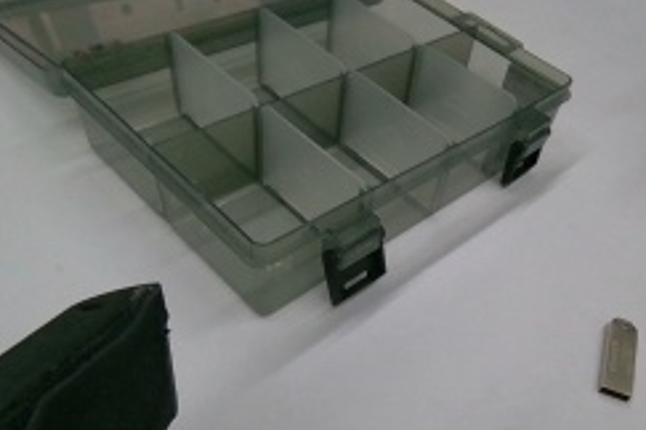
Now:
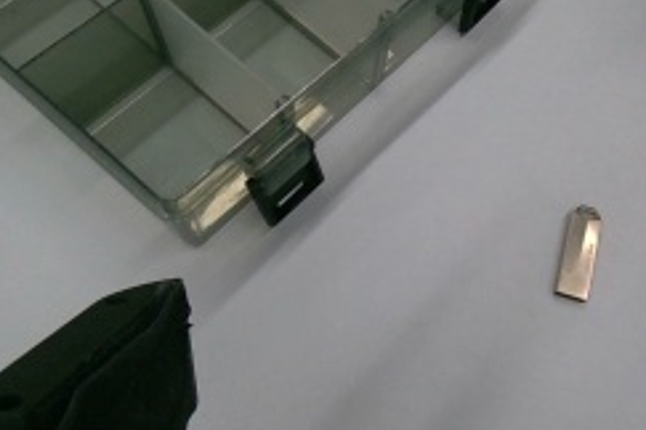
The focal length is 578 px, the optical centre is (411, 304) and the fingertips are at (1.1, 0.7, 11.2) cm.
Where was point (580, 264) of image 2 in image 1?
[620, 365]
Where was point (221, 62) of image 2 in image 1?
[316, 163]
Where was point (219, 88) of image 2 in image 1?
[301, 196]
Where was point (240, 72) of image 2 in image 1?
[334, 169]
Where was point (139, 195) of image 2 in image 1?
[222, 260]
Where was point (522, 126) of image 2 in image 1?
[558, 255]
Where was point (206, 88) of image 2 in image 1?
[288, 198]
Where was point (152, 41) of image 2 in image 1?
[252, 156]
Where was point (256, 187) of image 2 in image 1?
[332, 258]
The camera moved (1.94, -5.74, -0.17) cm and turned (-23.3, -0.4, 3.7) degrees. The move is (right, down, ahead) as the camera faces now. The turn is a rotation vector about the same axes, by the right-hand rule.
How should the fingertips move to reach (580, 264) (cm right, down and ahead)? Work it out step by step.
In image 1: (620, 365)
Lens distortion: small
Corrected for the turn = (620, 365) rotated by (23.3, 0.4, -3.7) degrees = (630, 109)
Shift in y = 109 − 264 = -155 px
Pixels from centre = 109 − 304 = -195 px
Depth = (focal length × move down − pixels from centre × move ahead) / shift = (578 × (-5.74) − (-195) × (-0.17)) / (-155) = (-3317.72 − 33.15) / (-155) = -3350.87 / (-155) = 21.6 cm
Right of the camera = (x − centre x) × depth / focal length = (580 − 411) × 21.6 / 578 = 6.3 cm
Down from the camera = (y − centre y) × depth / focal length = (264 − 304) × 21.6 / 578 = -1.5 cm
Offset = (right, down, depth) − fingertips = (6.3, -1.5, 21.6) − (1.1, 0.7, 11.2) = (5.2, -2.2, 10.4) cm
Would closing now pinch that exact spot? no
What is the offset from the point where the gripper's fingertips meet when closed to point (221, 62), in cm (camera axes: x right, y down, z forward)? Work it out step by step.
In image 1: (316, 163)
Lens distortion: small
Corrected for the turn = (316, 163) rotated by (23.3, 0.4, -3.7) degrees = (281, -122)
Shift in y = -122 − 62 = -184 px
Pixels from centre = -122 − 304 = -426 px
Depth = (focal length × move down − pixels from centre × move ahead) / shift = (578 × (-5.74) − (-426) × (-0.17)) / (-184) = (-3317.72 − 72.42) / (-184) = -3390.14 / (-184) = 18.4 cm
Right of the camera = (x − centre x) × depth / focal length = (221 − 411) × 18.4 / 578 = -6.0 cm
Down from the camera = (y − centre y) × depth / focal length = (62 − 304) × 18.4 / 578 = -7.7 cm
Offset = (right, down, depth) − fingertips = (-6.0, -7.7, 18.4) − (1.1, 0.7, 11.2) = (-7.1, -8.4, 7.2) cm
Would closing now pinch that exact spot? no
